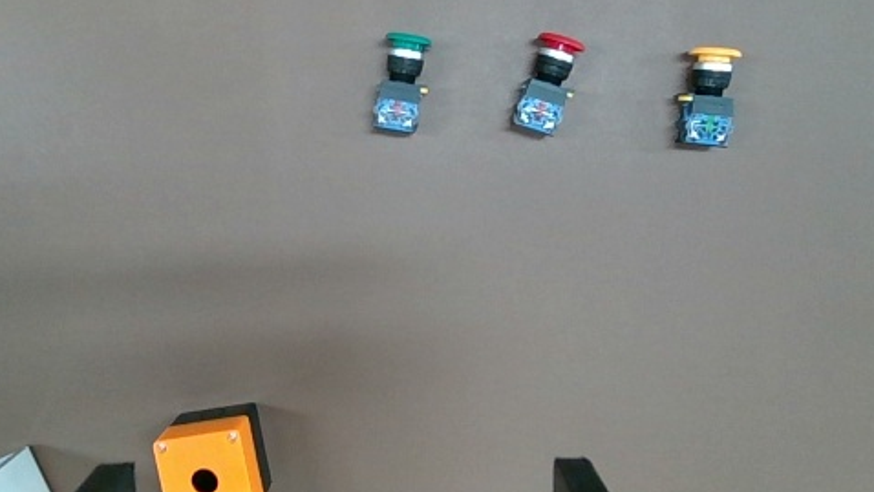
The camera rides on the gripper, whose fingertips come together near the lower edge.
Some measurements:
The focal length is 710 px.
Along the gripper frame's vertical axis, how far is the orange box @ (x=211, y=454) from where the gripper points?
Move the gripper 6.9 inches down.
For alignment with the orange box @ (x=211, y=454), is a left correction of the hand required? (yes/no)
Yes.
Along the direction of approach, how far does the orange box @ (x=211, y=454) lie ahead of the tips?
It's 15.0 inches.
